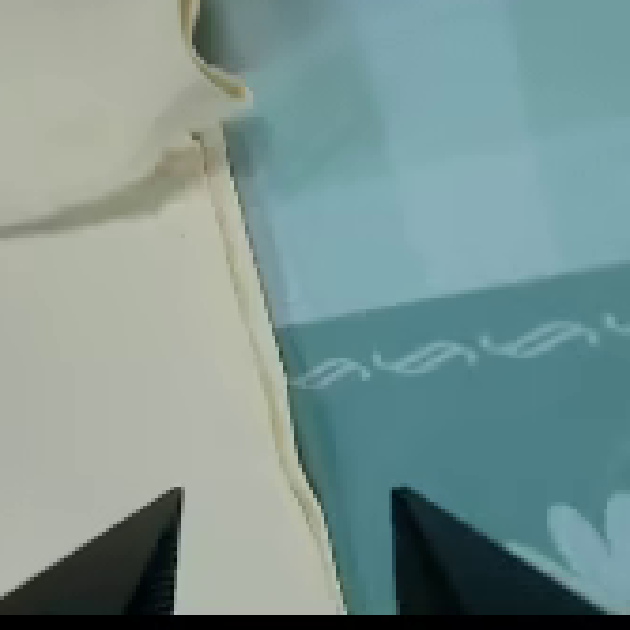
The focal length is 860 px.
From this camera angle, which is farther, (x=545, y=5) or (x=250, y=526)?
(x=250, y=526)

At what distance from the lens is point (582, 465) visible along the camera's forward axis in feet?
0.909

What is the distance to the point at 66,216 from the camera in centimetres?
31.5

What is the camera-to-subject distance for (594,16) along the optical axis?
0.233 meters

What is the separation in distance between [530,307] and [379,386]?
0.058 metres

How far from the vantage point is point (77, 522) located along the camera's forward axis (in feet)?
1.191

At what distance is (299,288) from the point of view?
291mm

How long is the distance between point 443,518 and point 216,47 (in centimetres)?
16.9

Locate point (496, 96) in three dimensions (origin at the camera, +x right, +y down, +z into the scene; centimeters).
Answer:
(5.1, -6.2, 24.8)

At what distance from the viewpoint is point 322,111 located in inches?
10.52

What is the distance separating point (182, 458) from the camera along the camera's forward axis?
0.335 meters

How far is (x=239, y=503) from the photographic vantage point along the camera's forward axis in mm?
332

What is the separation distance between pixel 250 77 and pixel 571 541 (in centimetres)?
18.3

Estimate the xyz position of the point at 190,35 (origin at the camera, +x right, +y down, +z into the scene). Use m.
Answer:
(-0.039, -0.087, 0.271)

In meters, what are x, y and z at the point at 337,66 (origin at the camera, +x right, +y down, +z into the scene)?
(0.007, -0.074, 0.261)

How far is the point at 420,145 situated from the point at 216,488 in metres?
0.156

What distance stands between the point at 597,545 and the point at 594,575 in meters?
0.012

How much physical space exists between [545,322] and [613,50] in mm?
79

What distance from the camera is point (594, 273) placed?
0.835 ft
